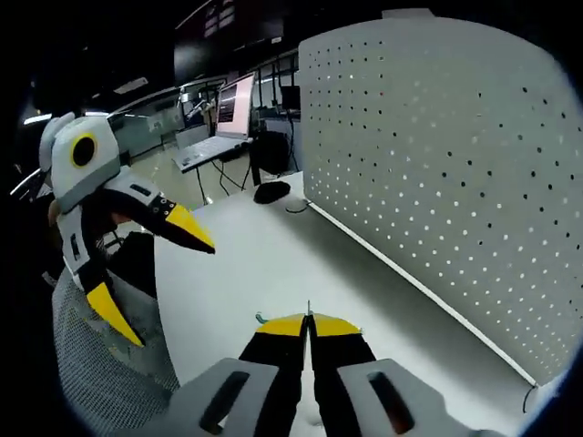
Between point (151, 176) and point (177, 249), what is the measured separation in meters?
4.293

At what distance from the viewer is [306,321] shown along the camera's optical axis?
0.328 ft

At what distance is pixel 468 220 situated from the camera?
0.160 m

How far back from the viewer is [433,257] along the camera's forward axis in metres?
0.221

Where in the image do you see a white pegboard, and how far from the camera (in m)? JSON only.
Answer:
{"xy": [437, 174], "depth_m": 0.179}

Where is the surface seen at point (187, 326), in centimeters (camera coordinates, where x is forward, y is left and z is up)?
(21.7, 17.1, -15.2)

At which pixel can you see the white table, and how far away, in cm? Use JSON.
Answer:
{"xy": [246, 273], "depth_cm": 30.3}

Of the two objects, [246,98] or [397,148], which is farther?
[246,98]

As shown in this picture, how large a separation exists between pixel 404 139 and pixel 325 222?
24.2 centimetres

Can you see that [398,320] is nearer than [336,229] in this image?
Yes

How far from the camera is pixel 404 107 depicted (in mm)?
177

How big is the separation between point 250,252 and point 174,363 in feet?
0.781

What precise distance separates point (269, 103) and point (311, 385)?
566.3cm

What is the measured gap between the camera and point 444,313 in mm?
211

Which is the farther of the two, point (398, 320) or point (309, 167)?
point (309, 167)

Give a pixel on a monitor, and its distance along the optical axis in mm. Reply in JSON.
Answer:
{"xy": [239, 95], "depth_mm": 558}

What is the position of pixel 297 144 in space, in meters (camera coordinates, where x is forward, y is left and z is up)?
(2.266, 0.071, 0.991)

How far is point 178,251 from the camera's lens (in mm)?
344

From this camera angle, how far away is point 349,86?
0.226 meters

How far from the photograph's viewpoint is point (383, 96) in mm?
193
